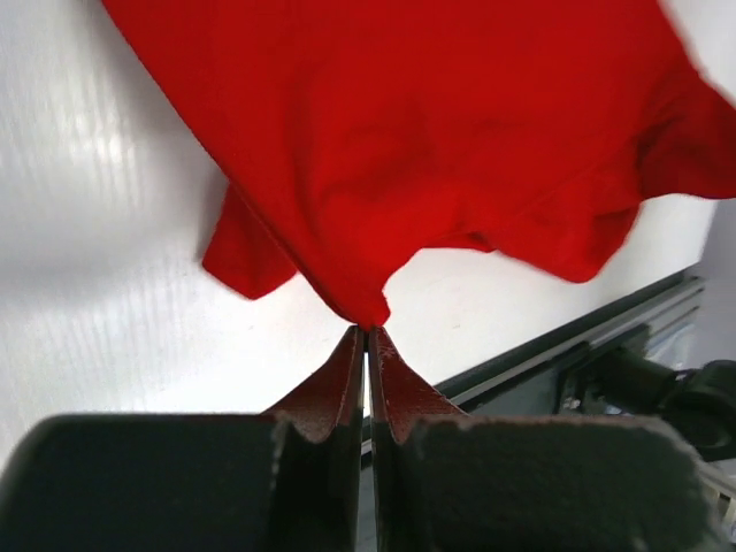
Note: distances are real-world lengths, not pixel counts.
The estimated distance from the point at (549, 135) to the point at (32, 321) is 11.4 inches.
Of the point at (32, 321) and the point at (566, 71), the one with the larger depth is the point at (566, 71).
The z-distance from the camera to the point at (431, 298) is 11.3 inches.
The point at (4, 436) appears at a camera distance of 6.4 inches.
